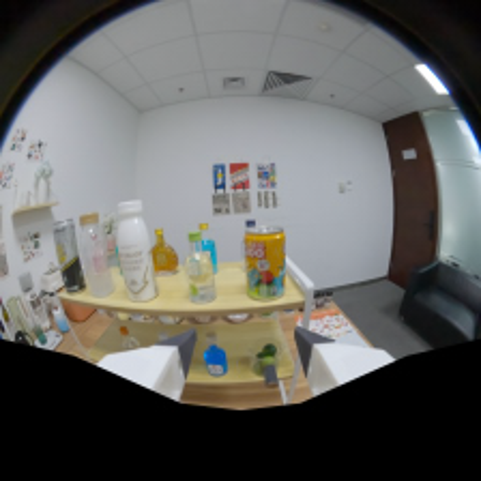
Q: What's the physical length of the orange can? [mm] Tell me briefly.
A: Taking its longest dimension, the orange can measures about 96mm.
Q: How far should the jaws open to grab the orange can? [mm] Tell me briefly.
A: In reality, the orange can is 50mm wide.
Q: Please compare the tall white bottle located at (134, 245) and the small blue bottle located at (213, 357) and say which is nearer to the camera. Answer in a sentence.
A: Between the small blue bottle located at (213, 357) and the tall white bottle located at (134, 245), the nearer to the camera turns out to be the tall white bottle.
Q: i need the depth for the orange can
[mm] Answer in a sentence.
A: The photo places the orange can at a depth of 228mm.
